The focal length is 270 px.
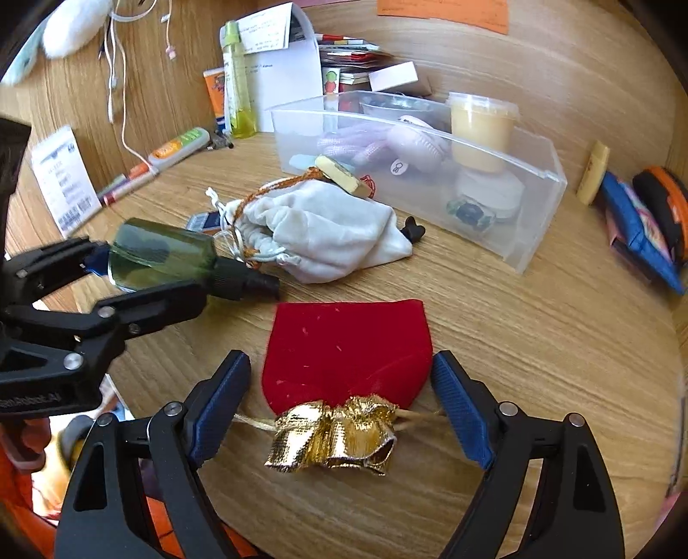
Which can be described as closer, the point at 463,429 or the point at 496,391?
the point at 463,429

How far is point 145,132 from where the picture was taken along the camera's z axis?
291 millimetres

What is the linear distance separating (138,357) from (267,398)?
9.1 centimetres

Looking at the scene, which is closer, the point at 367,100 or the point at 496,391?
the point at 496,391

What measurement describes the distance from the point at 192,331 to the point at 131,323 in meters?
0.054

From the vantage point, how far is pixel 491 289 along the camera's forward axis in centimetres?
15.1

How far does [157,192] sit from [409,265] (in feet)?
1.007

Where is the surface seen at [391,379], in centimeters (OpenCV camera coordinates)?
(2.1, 3.6, 9.9)

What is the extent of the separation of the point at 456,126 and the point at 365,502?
10.15 inches

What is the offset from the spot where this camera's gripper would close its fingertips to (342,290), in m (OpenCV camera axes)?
(0.000, -0.034, 0.024)

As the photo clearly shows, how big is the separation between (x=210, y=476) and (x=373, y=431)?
7.6 cm

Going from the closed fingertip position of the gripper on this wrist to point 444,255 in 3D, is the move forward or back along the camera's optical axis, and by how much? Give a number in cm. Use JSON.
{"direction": "forward", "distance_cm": 4.3}

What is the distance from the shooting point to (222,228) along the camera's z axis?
0.152 metres

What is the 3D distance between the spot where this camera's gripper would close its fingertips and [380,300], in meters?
0.040

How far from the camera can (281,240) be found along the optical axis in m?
0.129

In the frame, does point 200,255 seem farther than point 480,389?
Yes

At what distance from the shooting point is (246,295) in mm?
151

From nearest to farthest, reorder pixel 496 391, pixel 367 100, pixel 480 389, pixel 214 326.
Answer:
pixel 480 389 < pixel 496 391 < pixel 214 326 < pixel 367 100

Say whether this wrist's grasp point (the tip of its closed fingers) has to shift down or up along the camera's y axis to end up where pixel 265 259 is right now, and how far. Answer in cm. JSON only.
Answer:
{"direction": "up", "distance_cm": 5.1}

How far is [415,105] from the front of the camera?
0.262m

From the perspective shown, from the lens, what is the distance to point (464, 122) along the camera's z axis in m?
0.168

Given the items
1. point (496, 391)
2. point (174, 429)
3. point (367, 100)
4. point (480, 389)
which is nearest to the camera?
point (174, 429)

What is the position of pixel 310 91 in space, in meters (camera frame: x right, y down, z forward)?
(-0.042, -0.277, 0.304)

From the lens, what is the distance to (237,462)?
3.49 inches

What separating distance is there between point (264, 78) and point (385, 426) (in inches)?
18.37

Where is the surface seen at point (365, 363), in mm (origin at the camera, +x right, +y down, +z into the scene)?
(11, 33, 110)

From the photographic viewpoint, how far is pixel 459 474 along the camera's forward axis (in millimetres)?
83
